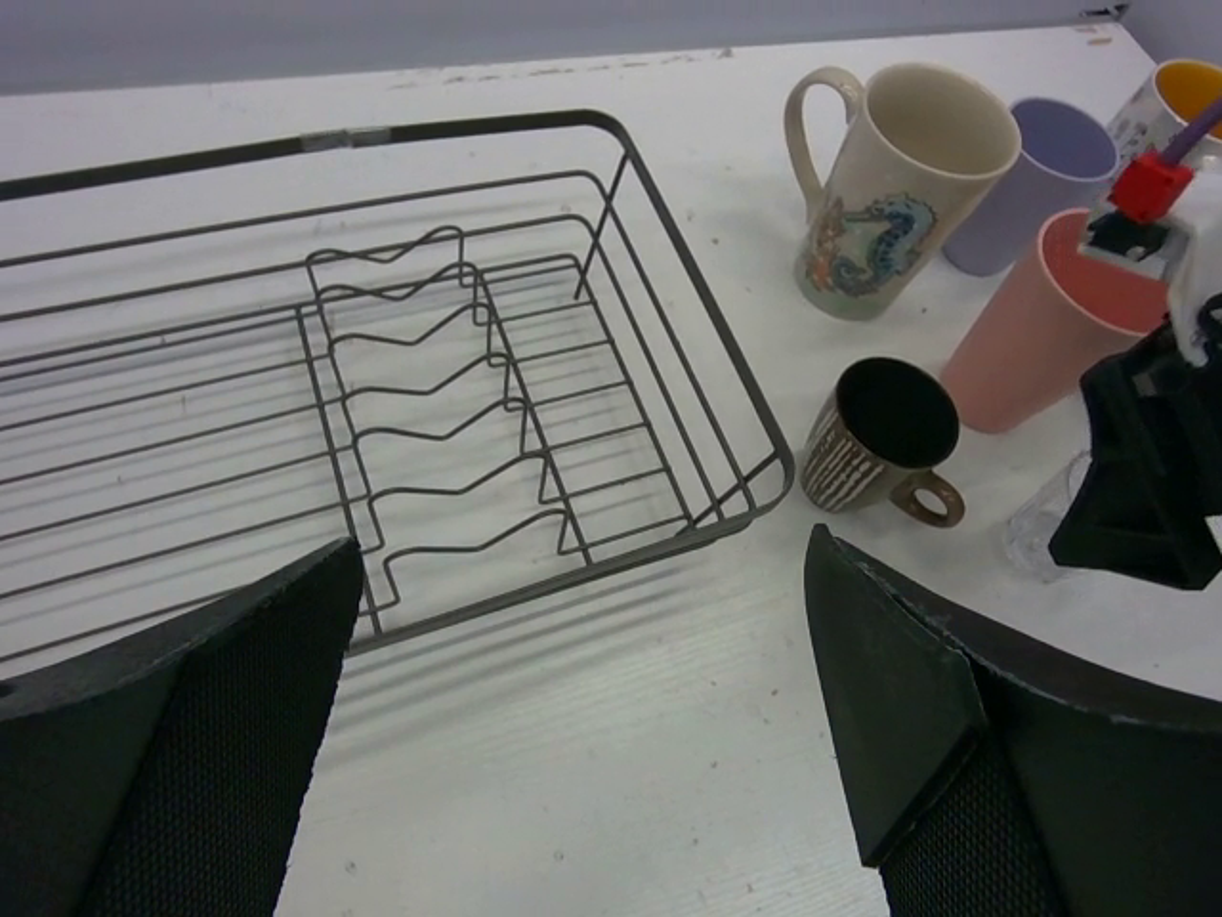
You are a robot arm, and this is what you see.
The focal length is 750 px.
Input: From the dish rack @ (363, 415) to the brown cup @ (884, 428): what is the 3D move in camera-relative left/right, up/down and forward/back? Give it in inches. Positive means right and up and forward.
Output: [11.8, -0.3, -0.4]
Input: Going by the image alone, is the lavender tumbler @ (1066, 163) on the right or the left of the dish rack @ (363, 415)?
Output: right
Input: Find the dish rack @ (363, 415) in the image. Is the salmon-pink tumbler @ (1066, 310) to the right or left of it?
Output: right
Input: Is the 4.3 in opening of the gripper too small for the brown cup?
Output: no
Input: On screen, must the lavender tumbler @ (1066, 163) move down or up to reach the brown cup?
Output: down
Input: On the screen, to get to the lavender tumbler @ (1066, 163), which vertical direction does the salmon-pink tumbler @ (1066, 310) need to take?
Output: up
